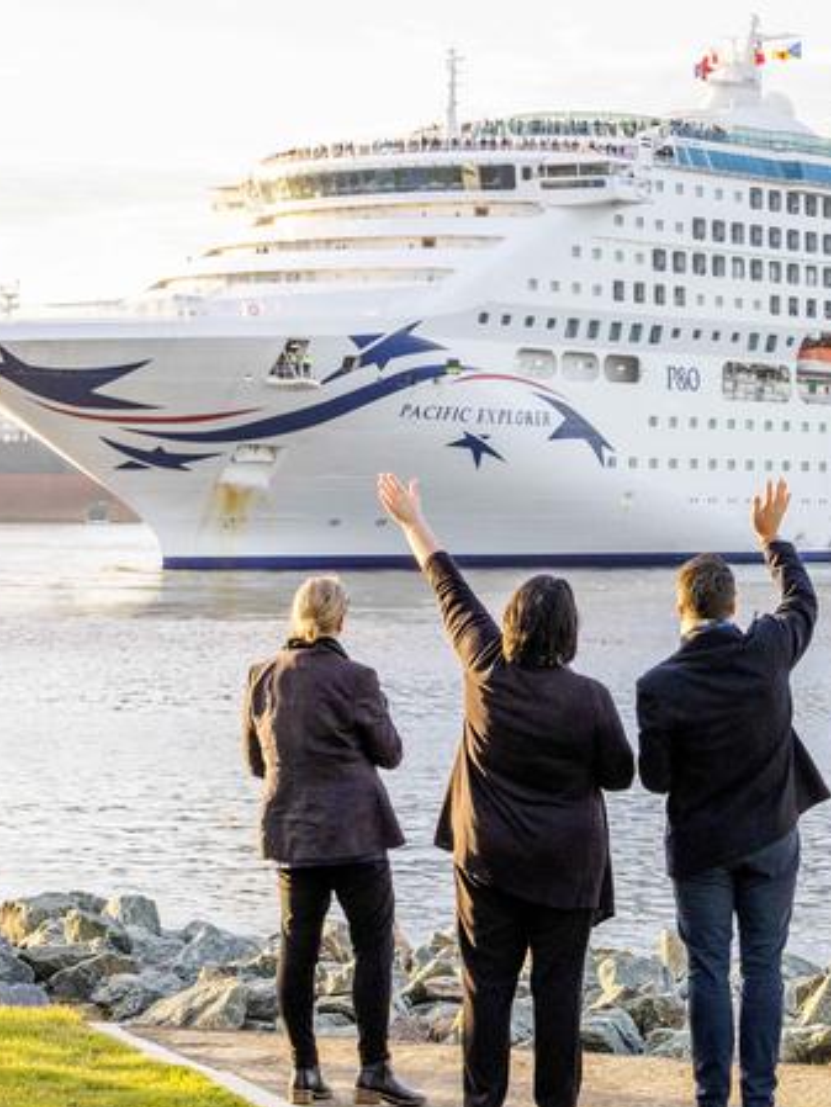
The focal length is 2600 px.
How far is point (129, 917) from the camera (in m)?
14.484
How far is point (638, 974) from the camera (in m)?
12.805
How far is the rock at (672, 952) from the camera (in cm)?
1407.8
